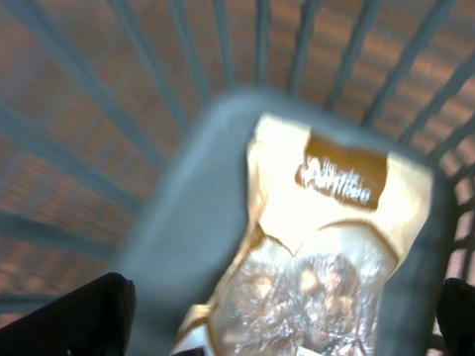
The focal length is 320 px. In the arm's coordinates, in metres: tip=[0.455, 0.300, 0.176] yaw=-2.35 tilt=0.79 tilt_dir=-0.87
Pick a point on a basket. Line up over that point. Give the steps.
Basket: at (122, 89)
Going straight down, the gripper lands at: (262, 291)
Error right in the picture ≈ -0.088 m
Error up in the picture ≈ 0.110 m
Picture right, in the arm's axes = (cos(yaw), sin(yaw)) = (cos(-2.35), sin(-2.35)) = (-0.703, -0.711)
Picture up, in the arm's axes = (-sin(yaw), cos(yaw)) = (0.711, -0.703)
Move = error right × picture right + error up × picture up = -0.088 × (-0.703, -0.711) + 0.110 × (0.711, -0.703) = (0.140, -0.015) m
Goal = tip + move = (0.455, 0.300) + (0.140, -0.015) = (0.595, 0.285) m
Distance to move = √(0.140² + (-0.015)²) = 0.141 m
Lined up to begin with (within 0.02 m)? 0.141 ≥ 0.02, so no
